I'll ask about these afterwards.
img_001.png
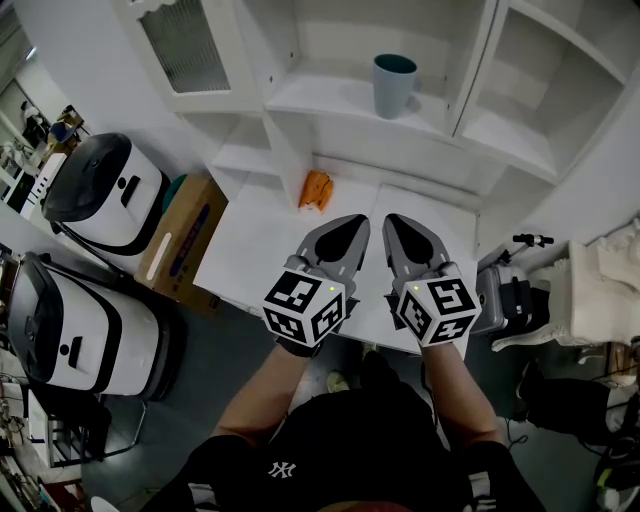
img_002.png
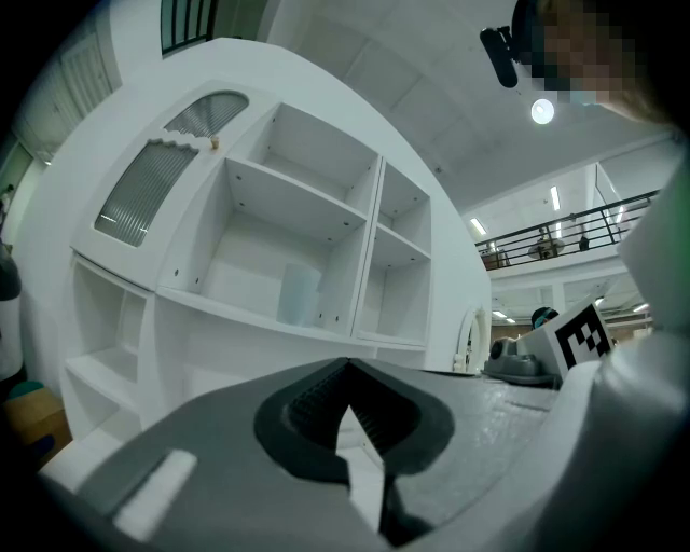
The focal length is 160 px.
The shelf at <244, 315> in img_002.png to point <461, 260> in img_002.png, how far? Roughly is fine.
Roughly 153 centimetres.
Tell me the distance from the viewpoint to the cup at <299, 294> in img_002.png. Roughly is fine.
Roughly 31 centimetres.
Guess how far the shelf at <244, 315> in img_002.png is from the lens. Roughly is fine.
Roughly 26 centimetres.
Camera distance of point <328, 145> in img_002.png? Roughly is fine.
Roughly 50 centimetres.
